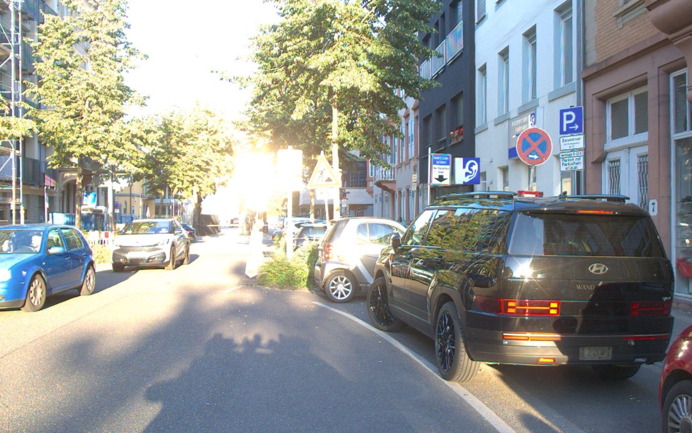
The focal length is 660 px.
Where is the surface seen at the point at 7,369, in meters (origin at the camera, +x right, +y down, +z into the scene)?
(-3.45, 1.48, 6.68)

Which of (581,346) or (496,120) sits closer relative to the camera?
(581,346)

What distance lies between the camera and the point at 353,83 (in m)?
15.9

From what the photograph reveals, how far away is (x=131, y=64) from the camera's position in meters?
24.0

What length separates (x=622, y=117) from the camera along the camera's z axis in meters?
14.0

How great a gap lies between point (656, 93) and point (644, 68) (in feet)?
2.13

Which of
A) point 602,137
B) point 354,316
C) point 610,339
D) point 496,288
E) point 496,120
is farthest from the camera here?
point 496,120

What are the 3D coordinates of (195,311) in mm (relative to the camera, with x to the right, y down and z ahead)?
(-2479, 1500, 10882)

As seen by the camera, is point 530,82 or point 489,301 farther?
point 530,82

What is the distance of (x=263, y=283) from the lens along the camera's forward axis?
629 inches

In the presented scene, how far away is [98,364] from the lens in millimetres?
6850

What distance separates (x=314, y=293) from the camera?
14.0 meters

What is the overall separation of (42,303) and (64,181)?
31.2 m

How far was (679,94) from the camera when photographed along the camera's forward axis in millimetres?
11483

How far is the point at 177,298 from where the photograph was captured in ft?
42.0

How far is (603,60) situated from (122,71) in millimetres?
17113

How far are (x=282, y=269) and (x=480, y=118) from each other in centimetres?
1035

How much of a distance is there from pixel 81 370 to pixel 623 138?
1127cm

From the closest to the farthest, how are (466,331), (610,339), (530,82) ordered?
(610,339)
(466,331)
(530,82)

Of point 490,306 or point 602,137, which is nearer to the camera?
point 490,306

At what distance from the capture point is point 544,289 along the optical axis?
5438 millimetres

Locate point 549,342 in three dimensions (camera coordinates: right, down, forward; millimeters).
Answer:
(1671, 983, 5429)

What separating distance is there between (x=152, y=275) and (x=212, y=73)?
19.0 ft
